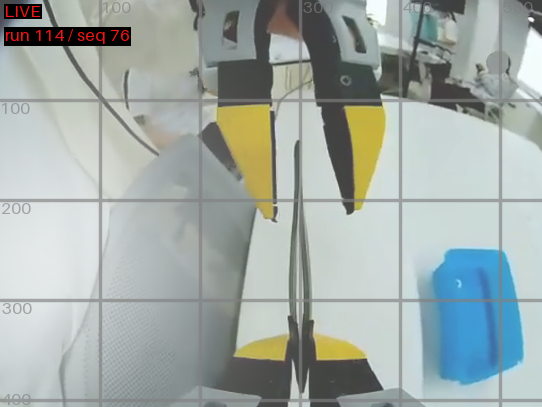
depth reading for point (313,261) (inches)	11.1
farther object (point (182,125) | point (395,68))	point (395,68)
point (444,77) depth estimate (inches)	58.7
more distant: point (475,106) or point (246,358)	point (475,106)
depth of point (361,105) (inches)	3.2
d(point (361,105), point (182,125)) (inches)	33.5
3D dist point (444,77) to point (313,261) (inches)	95.4
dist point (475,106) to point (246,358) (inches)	92.6
